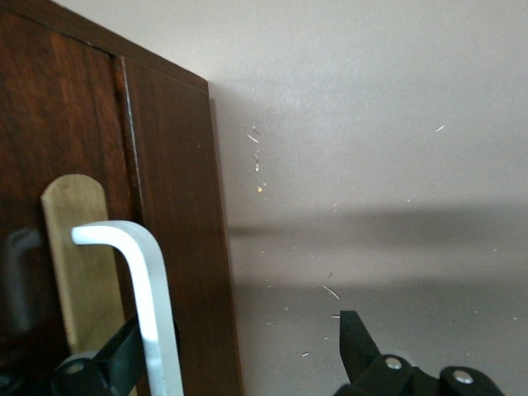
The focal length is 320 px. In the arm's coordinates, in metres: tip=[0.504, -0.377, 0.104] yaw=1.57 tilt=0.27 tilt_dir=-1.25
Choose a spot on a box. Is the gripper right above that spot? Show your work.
Box: at (173, 230)
Spot straight below the gripper: (287, 252)
Offset right in the picture ≈ -0.055 m
Offset up in the picture ≈ 0.039 m
Picture right, in the arm's axes = (cos(yaw), sin(yaw)) = (cos(1.57), sin(1.57)) = (0.001, 1.000)
Picture up, in the arm's axes = (-sin(yaw), cos(yaw)) = (-1.000, 0.001)
Move = offset right · picture right + offset up · picture up = -0.055 · (0.001, 1.000) + 0.039 · (-1.000, 0.001) = (-0.039, -0.055) m
Goal = tip + move = (0.504, -0.377) + (-0.039, -0.055) = (0.465, -0.432) m
Distance to move = √((-0.039)² + (-0.055)²) = 0.067 m
Lined up (within 0.02 m)? 0.067 ≥ 0.02, so no
